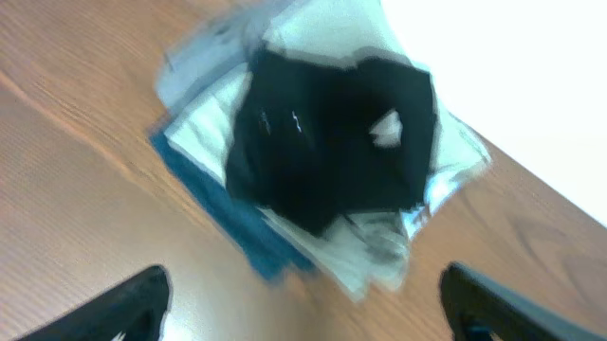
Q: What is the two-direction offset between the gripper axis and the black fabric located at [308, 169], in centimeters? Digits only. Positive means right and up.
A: (0.3, -5.7)
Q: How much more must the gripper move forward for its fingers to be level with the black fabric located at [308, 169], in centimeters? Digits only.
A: 19.7
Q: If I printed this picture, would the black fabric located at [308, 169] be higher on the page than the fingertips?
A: yes
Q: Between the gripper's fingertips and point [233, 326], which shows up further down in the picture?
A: point [233, 326]
